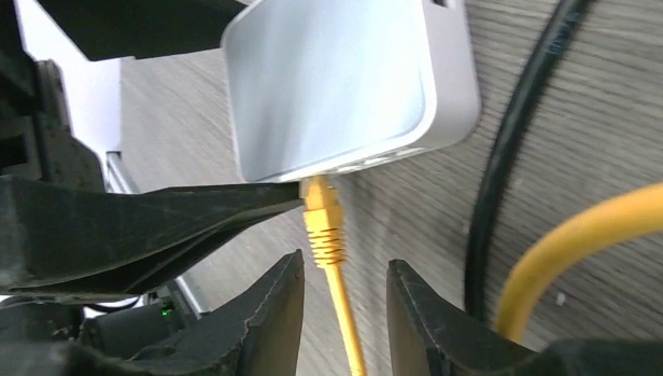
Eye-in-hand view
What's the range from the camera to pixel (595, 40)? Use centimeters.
Somewhere near 10.7 centimeters.
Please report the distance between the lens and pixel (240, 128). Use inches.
Roughly 7.5 inches from the viewpoint.
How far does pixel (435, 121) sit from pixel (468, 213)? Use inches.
Close to 1.5 inches.
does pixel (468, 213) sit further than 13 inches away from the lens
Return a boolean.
false
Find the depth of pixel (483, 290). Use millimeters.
Roughly 138 millimeters.
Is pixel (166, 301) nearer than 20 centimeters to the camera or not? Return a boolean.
false
